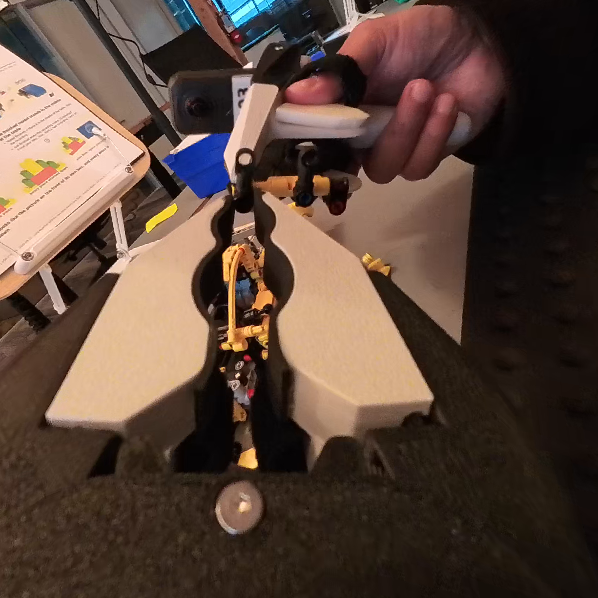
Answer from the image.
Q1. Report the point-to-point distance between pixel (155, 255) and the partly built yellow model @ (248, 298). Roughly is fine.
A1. Approx. 21 centimeters

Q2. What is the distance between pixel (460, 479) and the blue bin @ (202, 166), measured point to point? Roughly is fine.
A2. Approx. 67 centimeters

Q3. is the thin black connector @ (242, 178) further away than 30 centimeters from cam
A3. Nope

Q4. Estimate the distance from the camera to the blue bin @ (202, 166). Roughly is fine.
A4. Approx. 65 centimeters

